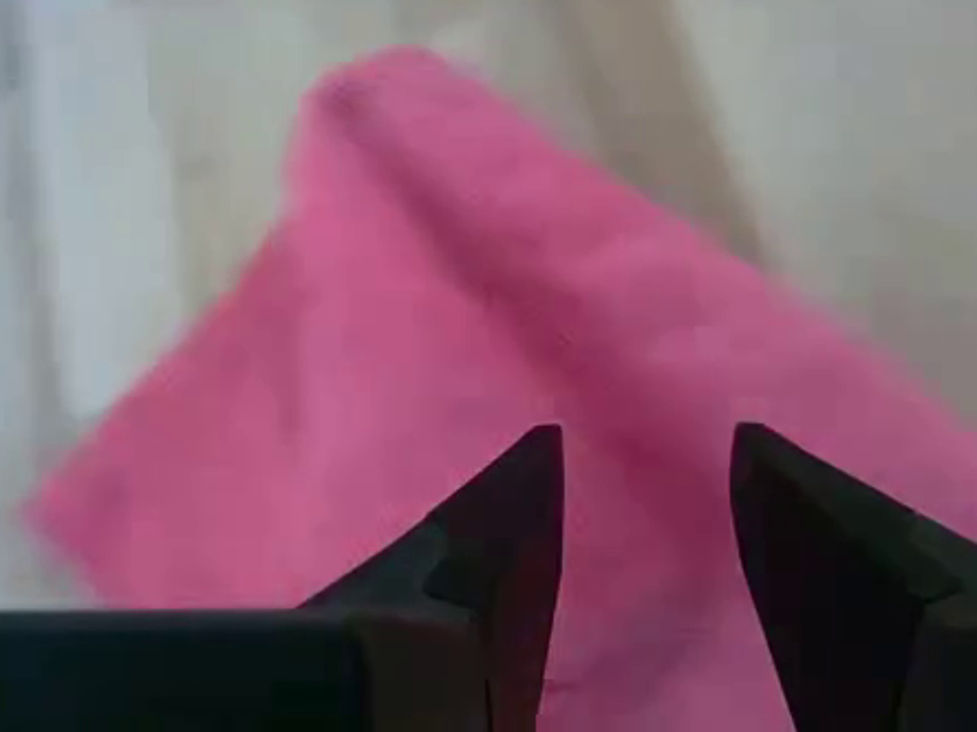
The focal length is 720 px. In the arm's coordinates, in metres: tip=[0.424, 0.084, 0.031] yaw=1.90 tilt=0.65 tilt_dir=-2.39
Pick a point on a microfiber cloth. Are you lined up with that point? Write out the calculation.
Microfiber cloth: pixel (479, 298)
Going straight down, the gripper lands at: (680, 466)
Gap right in the image ≈ -0.038 m
Gap up in the image ≈ 0.034 m
Image right, in the arm's axes = (cos(yaw), sin(yaw)) = (cos(1.90), sin(1.90)) = (-0.323, 0.946)
Image up, in the arm's axes = (-sin(yaw), cos(yaw)) = (-0.946, -0.323)
Move = gap right · image right + gap up · image up = -0.038 · (-0.323, 0.946) + 0.034 · (-0.946, -0.323) = (-0.020, -0.047) m
New position = tip + move = (0.424, 0.084) + (-0.020, -0.047) = (0.404, 0.037) m
Length of the move = √((-0.020)² + (-0.047)²) = 0.051 m
Lined up (within 0.02 m)? 0.051 ≥ 0.02, so no
